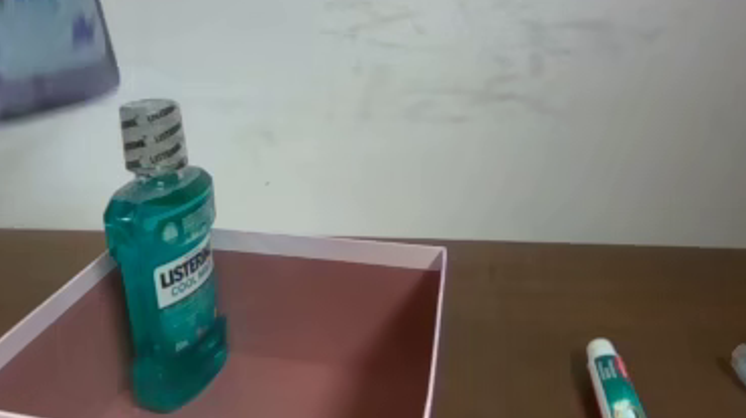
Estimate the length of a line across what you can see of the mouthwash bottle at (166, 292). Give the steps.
Actual size ~ 17.8 cm
Edge pixels: (148, 99), (177, 407)
Apparent size = sqrt((177 - 148)**2 + (407 - 99)**2) = 309 px
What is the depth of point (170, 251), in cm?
34.8
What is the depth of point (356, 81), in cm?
56.4
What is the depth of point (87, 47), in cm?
26.6
